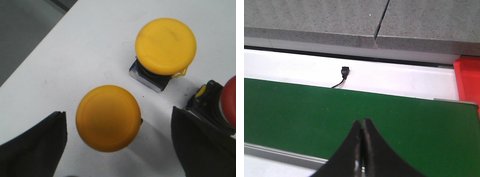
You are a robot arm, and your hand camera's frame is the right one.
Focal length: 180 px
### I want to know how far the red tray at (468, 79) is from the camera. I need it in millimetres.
466 millimetres.

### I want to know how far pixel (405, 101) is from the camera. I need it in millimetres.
354 millimetres.

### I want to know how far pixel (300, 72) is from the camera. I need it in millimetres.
542 millimetres.

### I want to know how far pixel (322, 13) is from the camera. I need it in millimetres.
572 millimetres.

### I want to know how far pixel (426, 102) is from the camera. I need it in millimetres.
349 millimetres.

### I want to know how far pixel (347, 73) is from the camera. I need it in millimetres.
512 millimetres.

